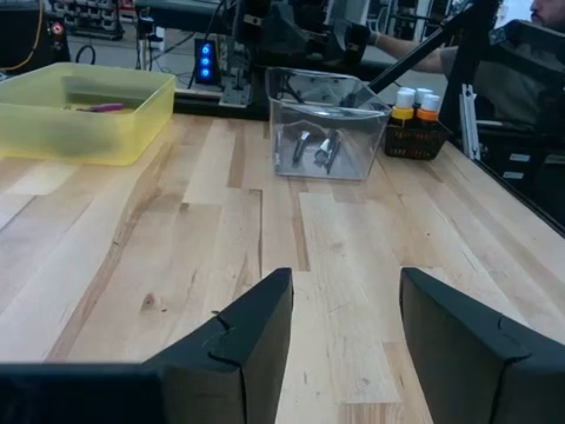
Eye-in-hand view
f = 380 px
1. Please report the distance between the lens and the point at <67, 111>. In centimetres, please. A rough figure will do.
The distance from the camera to the point at <67, 111> comes out to 45 centimeters.
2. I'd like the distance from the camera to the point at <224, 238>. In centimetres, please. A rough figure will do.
The point at <224, 238> has a depth from the camera of 37 centimeters.
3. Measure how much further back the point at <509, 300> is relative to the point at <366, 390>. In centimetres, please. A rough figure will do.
The front-to-back separation from the point at <366, 390> back to the point at <509, 300> is 9 centimeters.
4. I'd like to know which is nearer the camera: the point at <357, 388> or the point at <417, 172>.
Looking at the point at <357, 388> and the point at <417, 172>, what sits nearer the lens is the point at <357, 388>.
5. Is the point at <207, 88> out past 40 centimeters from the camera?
Yes.
